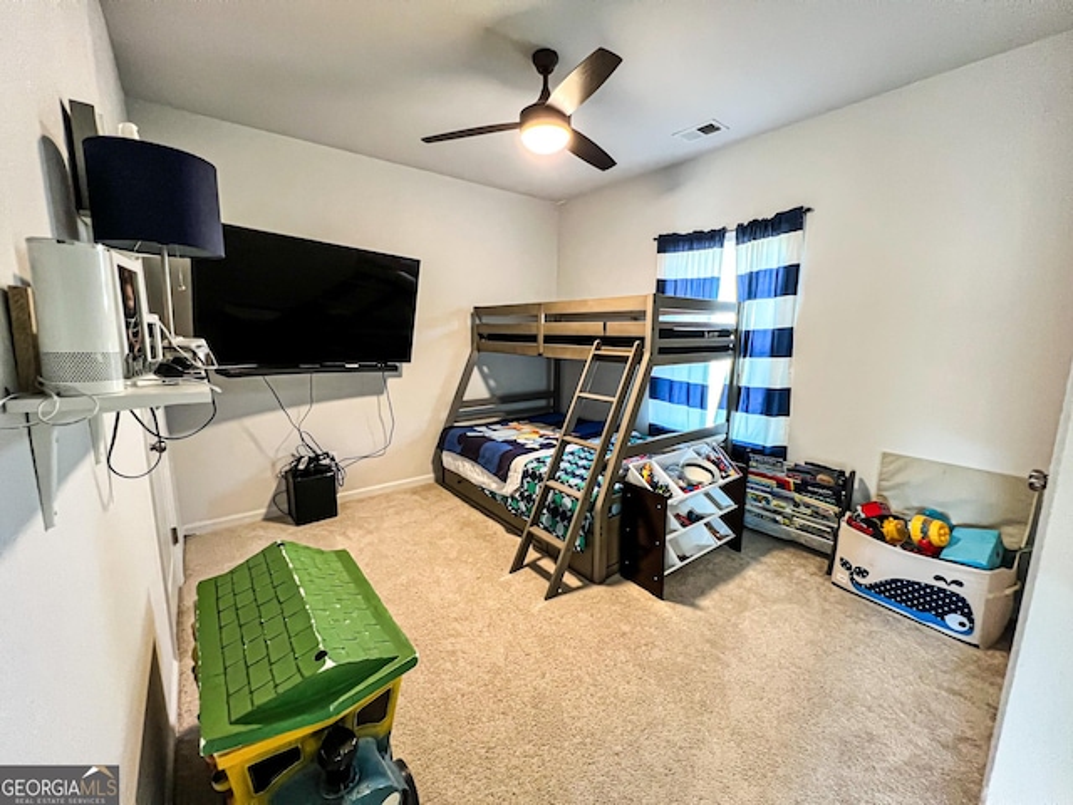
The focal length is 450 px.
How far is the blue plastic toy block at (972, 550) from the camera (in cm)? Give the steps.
Edges: (941, 552), (1004, 552)
Real span: about 29.7 cm
Apparent span = 1004 - 941 = 63 px
Distance from the camera = focal length * real span / apparent span = 450 * 29.7 / 63 = 212.1 cm
